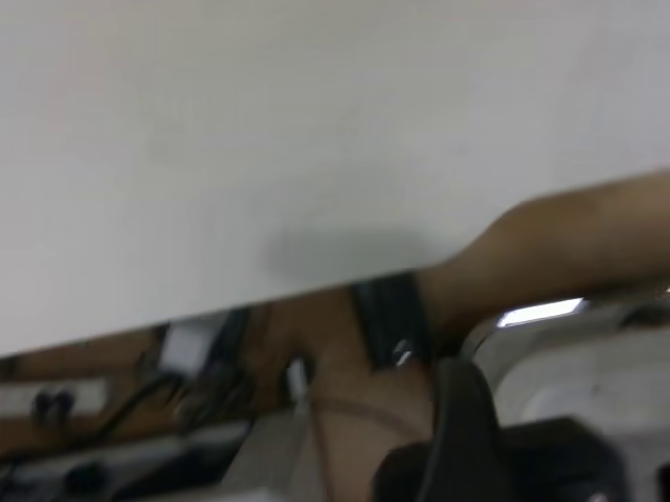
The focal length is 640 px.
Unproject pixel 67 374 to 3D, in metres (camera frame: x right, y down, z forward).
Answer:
(-0.585, 0.249, 1.380)

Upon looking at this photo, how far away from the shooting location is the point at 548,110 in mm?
366

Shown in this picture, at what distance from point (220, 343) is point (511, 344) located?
0.658m

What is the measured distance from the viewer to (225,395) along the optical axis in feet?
4.453

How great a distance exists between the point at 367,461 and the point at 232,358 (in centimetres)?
36.0

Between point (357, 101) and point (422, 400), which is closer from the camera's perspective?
point (357, 101)

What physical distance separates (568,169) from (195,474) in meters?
1.079

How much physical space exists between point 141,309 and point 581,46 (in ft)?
0.968

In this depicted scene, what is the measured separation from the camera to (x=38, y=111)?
0.377 metres

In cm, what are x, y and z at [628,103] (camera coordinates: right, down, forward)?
(16.1, -8.8, 36.4)

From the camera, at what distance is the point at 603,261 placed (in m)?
1.292

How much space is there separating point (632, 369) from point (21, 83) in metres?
0.700

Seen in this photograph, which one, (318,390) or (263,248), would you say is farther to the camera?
(318,390)

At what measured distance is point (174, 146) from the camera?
376 mm

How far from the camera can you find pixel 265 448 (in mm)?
1194

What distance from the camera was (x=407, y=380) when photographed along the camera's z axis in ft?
4.413

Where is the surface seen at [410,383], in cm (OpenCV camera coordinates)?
(14.4, 26.2, 134.5)

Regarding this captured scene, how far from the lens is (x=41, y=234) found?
0.384 m

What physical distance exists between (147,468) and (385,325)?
1.825 feet

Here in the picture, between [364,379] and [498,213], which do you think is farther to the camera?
[364,379]

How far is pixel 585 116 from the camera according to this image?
365mm
